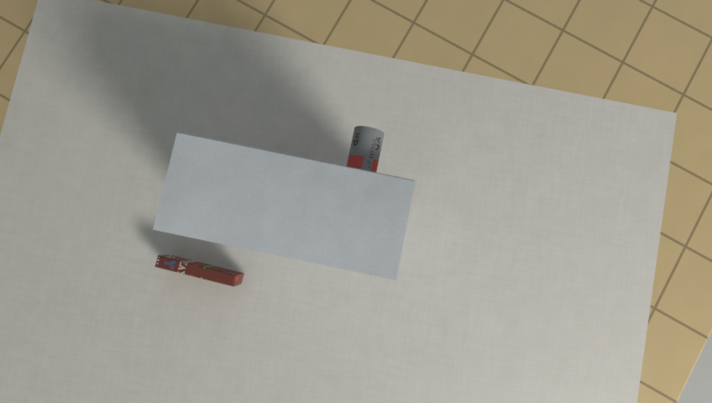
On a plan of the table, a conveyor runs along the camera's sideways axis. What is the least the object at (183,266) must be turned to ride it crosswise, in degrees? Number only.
76

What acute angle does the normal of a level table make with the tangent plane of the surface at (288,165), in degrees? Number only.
90

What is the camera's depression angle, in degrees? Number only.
84

